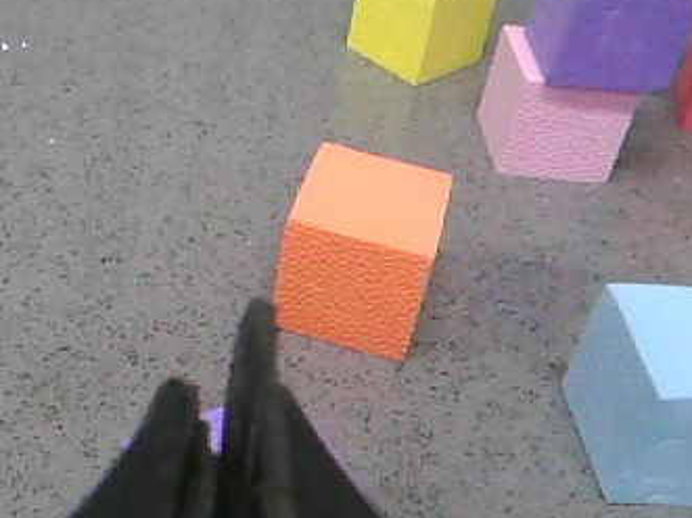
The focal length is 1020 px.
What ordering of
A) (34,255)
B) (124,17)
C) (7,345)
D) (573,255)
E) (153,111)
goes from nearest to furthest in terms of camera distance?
(7,345)
(34,255)
(573,255)
(153,111)
(124,17)

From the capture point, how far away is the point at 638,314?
1.294ft

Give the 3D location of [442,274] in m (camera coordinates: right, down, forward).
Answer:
(0.045, 0.007, 0.488)

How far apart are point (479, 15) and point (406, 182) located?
9.07 inches

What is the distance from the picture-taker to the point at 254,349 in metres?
0.119

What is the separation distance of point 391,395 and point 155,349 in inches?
3.87

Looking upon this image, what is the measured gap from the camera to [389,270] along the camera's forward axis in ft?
1.336

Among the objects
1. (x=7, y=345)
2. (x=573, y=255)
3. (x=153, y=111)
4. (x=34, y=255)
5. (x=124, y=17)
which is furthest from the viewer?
(x=124, y=17)

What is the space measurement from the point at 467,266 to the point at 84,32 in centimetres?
28.5

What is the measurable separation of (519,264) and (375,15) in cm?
20.2

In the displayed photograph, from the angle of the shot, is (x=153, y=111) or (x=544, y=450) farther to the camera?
(x=153, y=111)

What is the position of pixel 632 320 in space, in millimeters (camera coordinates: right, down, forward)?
(104, 22, 392)

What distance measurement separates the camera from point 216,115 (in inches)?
22.17

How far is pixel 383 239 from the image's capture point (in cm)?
40.3

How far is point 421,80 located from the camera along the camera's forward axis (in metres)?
0.622

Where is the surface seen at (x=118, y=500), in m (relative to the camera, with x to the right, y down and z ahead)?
(-0.020, 0.021, 0.090)

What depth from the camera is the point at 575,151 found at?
1.818ft

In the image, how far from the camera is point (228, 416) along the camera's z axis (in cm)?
12.1

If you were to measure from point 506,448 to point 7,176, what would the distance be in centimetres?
26.7

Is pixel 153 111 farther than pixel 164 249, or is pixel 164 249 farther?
pixel 153 111

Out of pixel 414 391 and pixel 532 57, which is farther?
pixel 532 57

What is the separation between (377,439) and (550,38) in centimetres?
23.2

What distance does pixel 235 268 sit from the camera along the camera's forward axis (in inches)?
18.33
